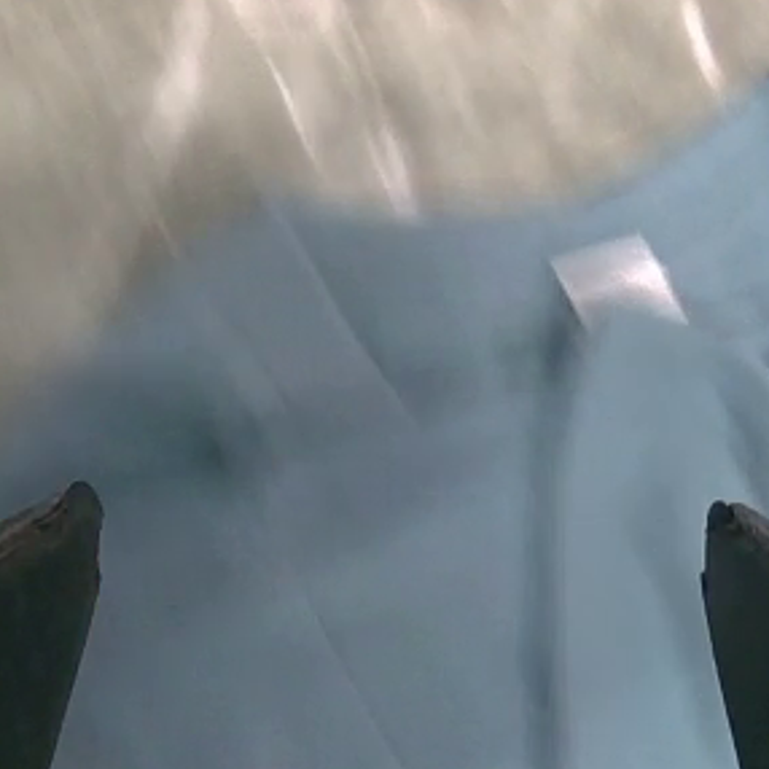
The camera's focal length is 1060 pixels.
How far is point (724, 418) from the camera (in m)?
0.273
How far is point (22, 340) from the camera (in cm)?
18.9
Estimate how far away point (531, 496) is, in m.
0.243
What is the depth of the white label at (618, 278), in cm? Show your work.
Real span ≈ 1.6 cm
Edge pixels: (618, 240), (618, 307)
Apparent span = 307 - 240 = 67 px
Distance from the camera = focal length · real span / apparent span = 1060 · 1.6 / 67 = 25.3 cm
